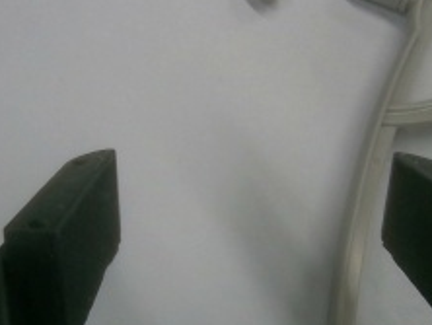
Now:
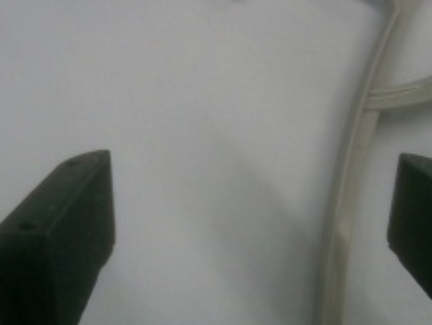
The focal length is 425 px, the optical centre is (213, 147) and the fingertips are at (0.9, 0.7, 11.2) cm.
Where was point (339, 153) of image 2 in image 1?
[357, 164]
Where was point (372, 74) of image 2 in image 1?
[391, 91]
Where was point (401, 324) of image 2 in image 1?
out of view
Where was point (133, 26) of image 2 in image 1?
[162, 34]
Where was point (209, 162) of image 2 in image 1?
[229, 166]
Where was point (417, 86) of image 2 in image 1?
out of view
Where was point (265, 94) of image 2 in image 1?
[287, 104]
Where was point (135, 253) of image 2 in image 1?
[144, 251]
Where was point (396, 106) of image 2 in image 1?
[413, 122]
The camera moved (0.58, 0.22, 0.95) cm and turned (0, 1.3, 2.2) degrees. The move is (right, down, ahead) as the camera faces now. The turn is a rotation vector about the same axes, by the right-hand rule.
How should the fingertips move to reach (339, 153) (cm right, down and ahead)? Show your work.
In image 1: (357, 164)
Lens distortion: small
Corrected for the turn = (357, 164) rotated by (0, -1.3, -2.2) degrees = (347, 159)
Shift in x = 347 - 339 = 8 px, too small to triangulate
Depth by eye: about 15.5 cm
Right of the camera = (x - centre x) * depth / focal length = (339 - 213) * 15.5 / 425 = 4.6 cm
Down from the camera = (y - centre y) * depth / focal length = (153 - 147) * 15.5 / 425 = 0.2 cm
Offset = (right, down, depth) - fingertips = (4.6, 0.2, 15.5) - (0.9, 0.7, 11.2) = (3.7, -0.5, 4.3) cm
Between the fingers? no
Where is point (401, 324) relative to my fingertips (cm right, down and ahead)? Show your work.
In image 1: out of view, so can't triangulate
Depth by eye: about 13.4 cm
Right of the camera = (x - centre x) * depth / focal length = (401 - 213) * 13.4 / 425 = 5.9 cm
Down from the camera = (y - centre y) * depth / focal length = (324 - 147) * 13.4 / 425 = 5.6 cm
Offset = (right, down, depth) - fingertips = (5.9, 5.6, 13.4) - (0.9, 0.7, 11.2) = (5.0, 4.9, 2.2) cm
Between the fingers? no
